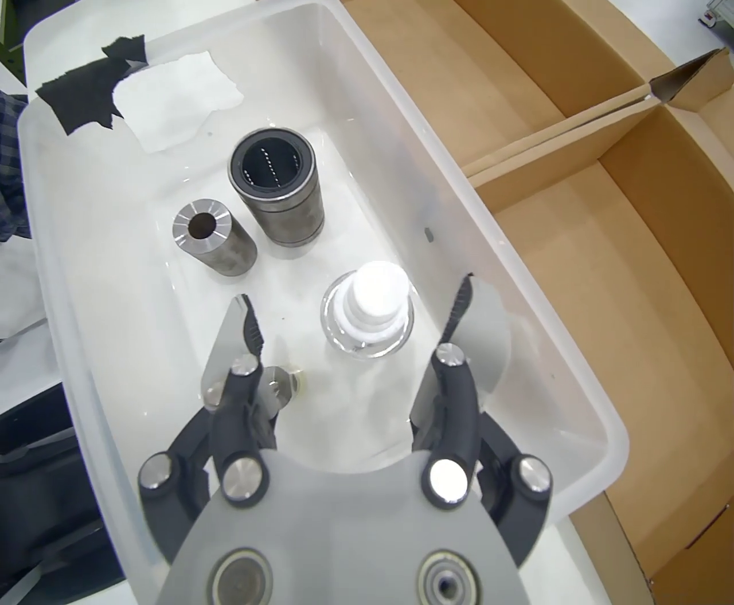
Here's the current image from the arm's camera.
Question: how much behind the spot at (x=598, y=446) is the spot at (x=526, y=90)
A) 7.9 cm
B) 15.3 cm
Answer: B

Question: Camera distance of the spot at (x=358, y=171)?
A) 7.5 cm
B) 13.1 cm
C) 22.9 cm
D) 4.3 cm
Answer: C

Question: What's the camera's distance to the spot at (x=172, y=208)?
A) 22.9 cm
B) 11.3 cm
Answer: A

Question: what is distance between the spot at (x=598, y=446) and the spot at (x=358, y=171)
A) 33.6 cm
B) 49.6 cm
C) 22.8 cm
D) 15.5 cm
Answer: C

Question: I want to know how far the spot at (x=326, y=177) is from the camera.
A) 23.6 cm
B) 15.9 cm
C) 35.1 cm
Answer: A

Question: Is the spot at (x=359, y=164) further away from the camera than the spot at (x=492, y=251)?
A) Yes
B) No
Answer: A

